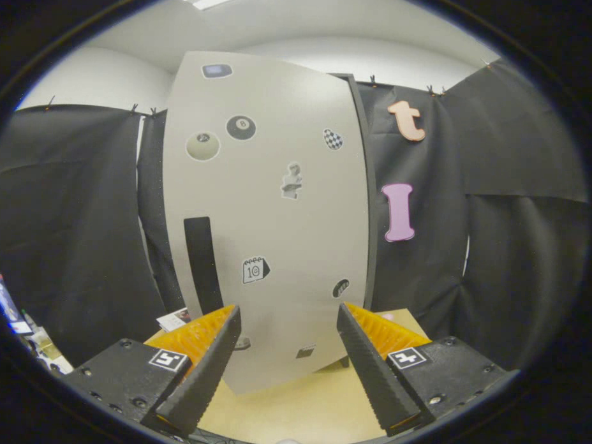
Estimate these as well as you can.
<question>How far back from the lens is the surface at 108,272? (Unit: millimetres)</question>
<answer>769 mm</answer>
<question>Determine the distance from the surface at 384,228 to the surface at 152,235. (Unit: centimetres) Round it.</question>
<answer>132 cm</answer>
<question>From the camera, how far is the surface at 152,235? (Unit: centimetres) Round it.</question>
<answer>105 cm</answer>
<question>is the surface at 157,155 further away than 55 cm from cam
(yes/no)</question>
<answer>yes</answer>
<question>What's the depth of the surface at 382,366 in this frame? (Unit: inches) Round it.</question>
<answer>3 in</answer>
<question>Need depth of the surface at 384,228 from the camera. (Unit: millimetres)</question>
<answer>1023 mm</answer>
